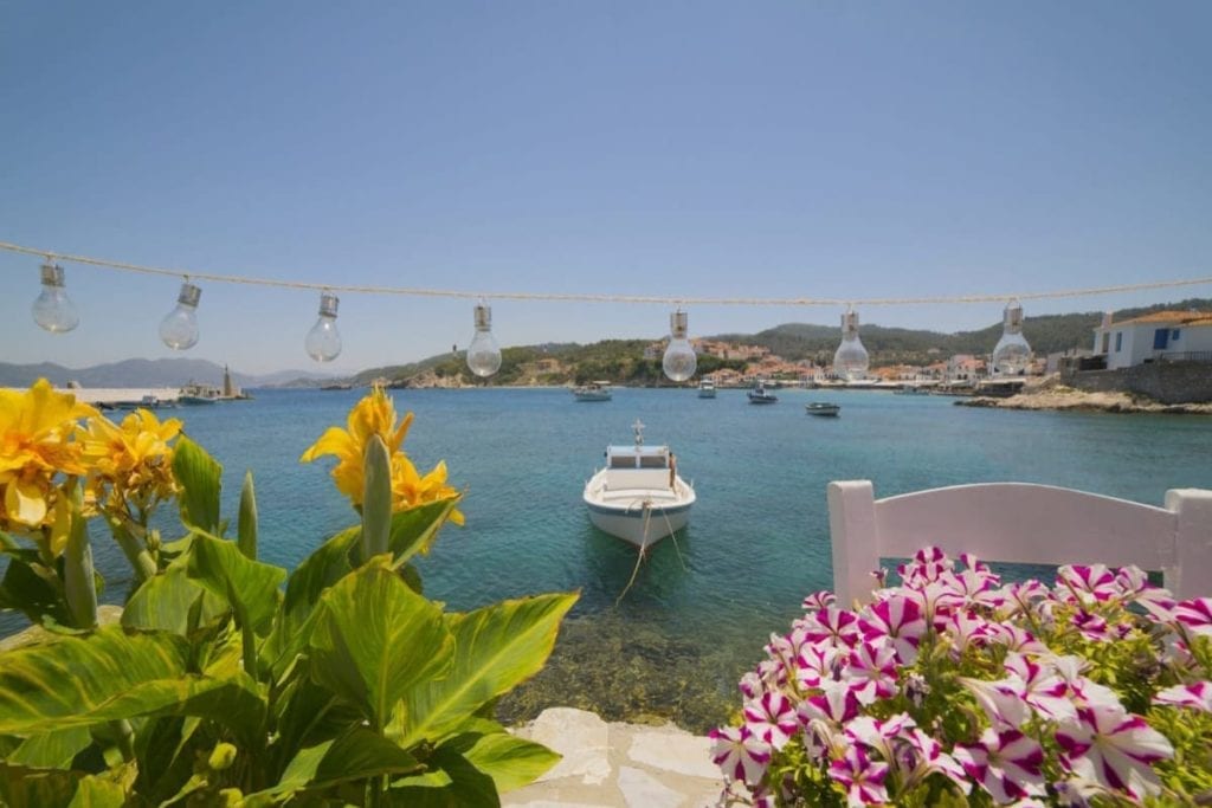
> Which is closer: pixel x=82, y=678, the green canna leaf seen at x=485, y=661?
pixel x=82, y=678
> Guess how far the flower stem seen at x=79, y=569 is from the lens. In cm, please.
71.7 cm
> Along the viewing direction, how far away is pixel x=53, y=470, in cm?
69.5 cm
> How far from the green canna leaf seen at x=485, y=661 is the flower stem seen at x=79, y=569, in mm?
470 mm
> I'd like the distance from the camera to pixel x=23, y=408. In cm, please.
69.5 cm
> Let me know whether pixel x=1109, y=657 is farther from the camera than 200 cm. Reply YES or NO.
NO
